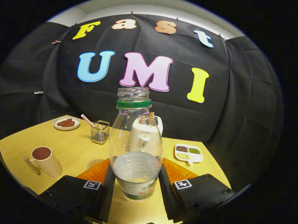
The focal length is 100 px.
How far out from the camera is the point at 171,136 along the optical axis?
75.4 cm

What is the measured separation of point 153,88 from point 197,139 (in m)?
0.60

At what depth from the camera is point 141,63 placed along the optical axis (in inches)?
25.93

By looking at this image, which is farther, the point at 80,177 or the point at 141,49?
the point at 141,49

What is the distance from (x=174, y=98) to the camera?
0.70 m

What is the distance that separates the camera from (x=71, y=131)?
0.47 m

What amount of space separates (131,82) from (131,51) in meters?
0.29

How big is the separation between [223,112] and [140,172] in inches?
35.85

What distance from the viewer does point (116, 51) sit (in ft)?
2.09

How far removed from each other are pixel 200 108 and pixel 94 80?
2.792 ft

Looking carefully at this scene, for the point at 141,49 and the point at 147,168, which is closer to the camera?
the point at 147,168

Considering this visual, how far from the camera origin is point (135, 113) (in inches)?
3.34

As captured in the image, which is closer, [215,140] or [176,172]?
[176,172]

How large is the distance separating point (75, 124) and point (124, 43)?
795 millimetres

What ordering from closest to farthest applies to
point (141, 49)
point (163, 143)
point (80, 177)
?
point (80, 177) → point (163, 143) → point (141, 49)

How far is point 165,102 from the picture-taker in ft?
2.33

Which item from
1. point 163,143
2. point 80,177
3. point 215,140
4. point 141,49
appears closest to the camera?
point 80,177

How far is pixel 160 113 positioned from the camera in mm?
722

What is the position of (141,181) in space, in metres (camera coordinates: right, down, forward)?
(-0.006, 0.085, 0.085)

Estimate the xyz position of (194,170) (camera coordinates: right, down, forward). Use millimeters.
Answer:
(199, 270, 324)

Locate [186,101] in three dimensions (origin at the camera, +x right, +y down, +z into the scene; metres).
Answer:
(0.280, -0.088, 0.709)

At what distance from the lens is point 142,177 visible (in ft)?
0.28

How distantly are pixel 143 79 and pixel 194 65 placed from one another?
0.43 meters
